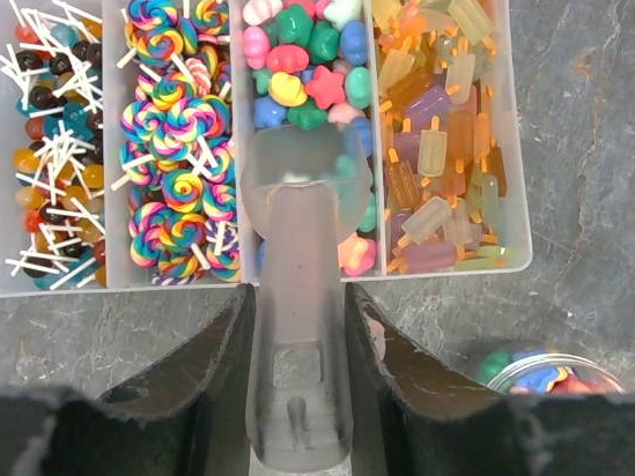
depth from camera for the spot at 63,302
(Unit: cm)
31.7 cm

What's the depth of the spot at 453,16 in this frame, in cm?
27.6 cm

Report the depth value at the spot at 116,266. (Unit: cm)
26.9 cm

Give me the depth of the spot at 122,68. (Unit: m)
0.286 m

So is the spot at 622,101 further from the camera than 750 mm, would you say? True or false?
false

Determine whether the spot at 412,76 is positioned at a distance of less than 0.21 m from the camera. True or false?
false

